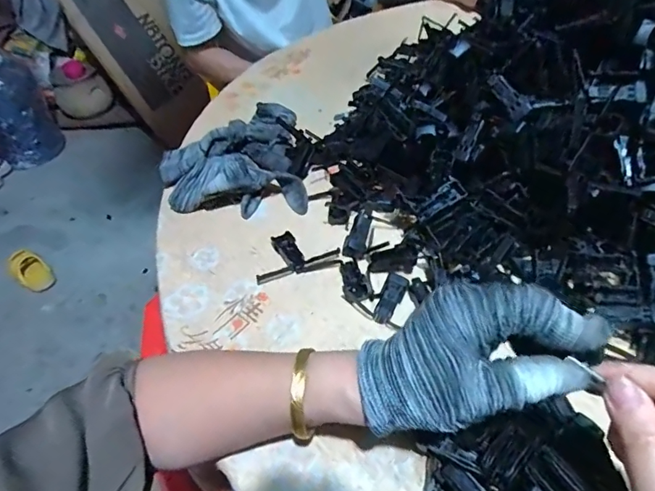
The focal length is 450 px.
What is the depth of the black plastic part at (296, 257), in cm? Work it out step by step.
Endpoints: (256, 275), (340, 254)
Real size: about 8.3 cm
Size in the image = sqrt((340 - 256)^2 + (275 - 254)^2) = 87 px
Depth = focal length * real size / size in the image = 450 * 8.3 / 87 = 42.9 cm
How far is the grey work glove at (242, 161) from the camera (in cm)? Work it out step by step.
Endpoints: (161, 179), (301, 179)
Real size: about 16.6 cm
Size in the image = 301 - 161 = 140 px
Depth = focal length * real size / size in the image = 450 * 16.6 / 140 = 53.4 cm
